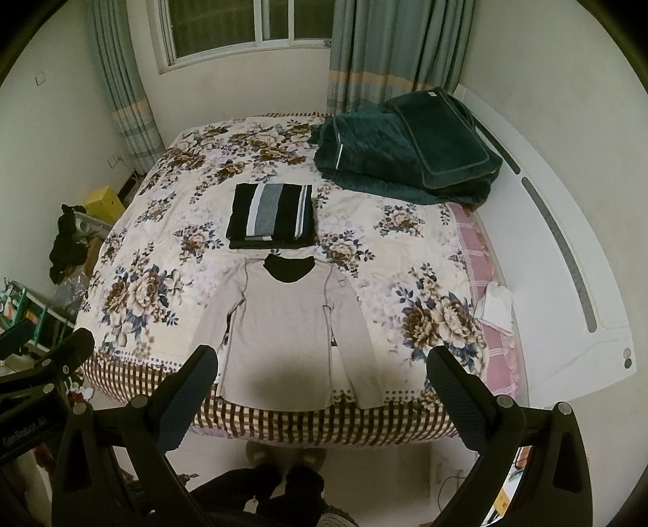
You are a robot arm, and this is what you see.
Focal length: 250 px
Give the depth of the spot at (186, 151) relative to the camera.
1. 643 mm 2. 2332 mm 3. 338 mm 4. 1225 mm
4
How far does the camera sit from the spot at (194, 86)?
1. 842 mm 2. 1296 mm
2
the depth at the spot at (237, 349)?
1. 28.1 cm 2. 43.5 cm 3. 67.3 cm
3
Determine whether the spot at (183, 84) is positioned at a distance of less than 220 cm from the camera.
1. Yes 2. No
1
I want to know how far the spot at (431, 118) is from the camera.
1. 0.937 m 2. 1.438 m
1
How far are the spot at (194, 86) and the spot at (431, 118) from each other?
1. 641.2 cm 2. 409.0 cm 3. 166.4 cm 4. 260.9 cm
3
